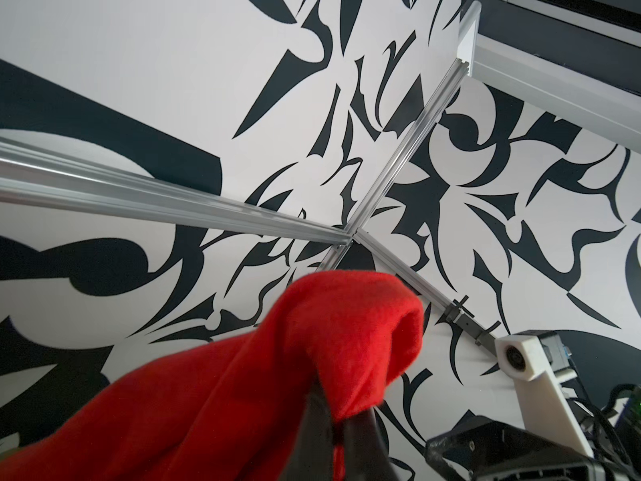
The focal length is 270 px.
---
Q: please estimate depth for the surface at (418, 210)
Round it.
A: It's about 0.72 m away.
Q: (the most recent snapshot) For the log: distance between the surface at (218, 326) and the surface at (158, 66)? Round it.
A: ~0.47 m
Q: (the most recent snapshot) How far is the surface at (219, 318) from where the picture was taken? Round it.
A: Close to 0.57 m.
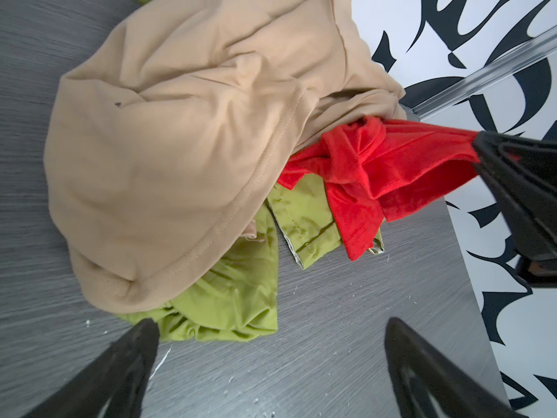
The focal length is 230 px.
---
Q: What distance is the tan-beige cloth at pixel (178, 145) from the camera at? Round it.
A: About 0.16 m.
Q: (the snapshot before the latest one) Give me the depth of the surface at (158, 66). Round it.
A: 0.24 m, roughly.
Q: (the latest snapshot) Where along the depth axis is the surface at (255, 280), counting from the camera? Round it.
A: It's roughly 0.18 m from the lens.
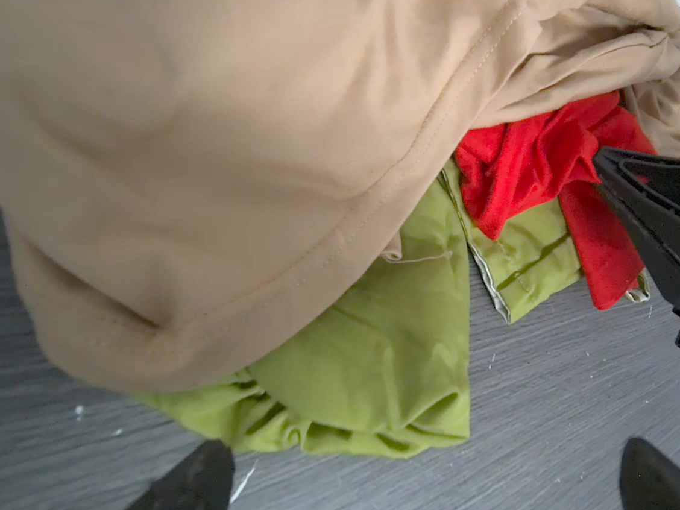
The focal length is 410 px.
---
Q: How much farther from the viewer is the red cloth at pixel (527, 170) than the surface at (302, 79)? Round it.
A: About 0.07 m further away.
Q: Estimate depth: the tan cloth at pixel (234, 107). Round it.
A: About 0.12 m.
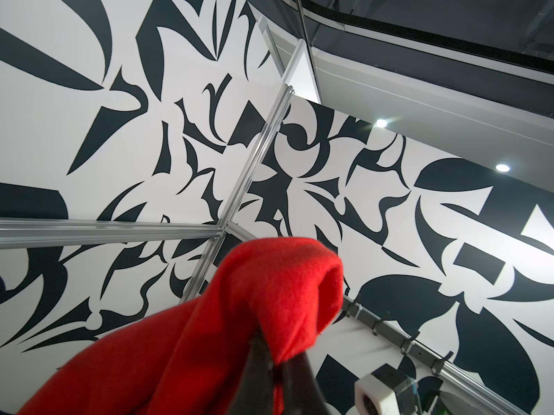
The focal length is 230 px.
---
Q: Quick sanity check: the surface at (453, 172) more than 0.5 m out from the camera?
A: yes
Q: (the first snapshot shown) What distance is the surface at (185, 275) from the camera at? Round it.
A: The camera is 0.42 m from the surface at (185, 275).
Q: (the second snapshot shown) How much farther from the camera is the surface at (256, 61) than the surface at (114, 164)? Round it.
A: by 0.05 m
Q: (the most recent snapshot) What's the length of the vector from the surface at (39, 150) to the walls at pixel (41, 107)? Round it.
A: ~0.06 m
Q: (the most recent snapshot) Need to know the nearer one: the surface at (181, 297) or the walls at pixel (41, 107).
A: Pretty sure it's the walls at pixel (41, 107).
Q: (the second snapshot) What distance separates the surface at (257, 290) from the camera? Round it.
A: I'd say 0.18 m.
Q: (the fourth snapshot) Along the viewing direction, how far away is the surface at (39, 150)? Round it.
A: Depth: 0.32 m.
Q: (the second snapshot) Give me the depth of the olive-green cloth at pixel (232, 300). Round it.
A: About 0.17 m from the camera.
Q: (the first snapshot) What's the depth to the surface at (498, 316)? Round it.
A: The camera is 0.63 m from the surface at (498, 316).
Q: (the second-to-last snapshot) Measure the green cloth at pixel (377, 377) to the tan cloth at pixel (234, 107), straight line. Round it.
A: ~0.09 m
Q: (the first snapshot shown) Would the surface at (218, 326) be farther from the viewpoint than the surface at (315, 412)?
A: yes
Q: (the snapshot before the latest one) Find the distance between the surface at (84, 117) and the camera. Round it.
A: I'd estimate 0.12 m.
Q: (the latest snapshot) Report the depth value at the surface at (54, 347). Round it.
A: Around 0.48 m.
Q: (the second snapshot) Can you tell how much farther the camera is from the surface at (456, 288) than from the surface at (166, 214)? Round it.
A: Roughly 0.38 m.
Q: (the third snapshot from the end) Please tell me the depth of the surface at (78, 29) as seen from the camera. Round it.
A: It's about 0.18 m away.
